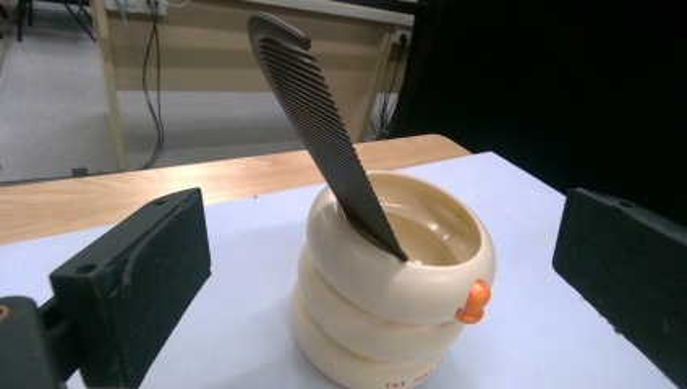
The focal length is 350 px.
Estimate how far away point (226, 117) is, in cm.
201.1
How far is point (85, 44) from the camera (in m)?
2.564
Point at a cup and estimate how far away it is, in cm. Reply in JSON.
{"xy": [383, 308], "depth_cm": 16.0}
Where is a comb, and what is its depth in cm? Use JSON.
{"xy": [279, 44], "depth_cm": 9.4}
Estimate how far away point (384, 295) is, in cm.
15.6
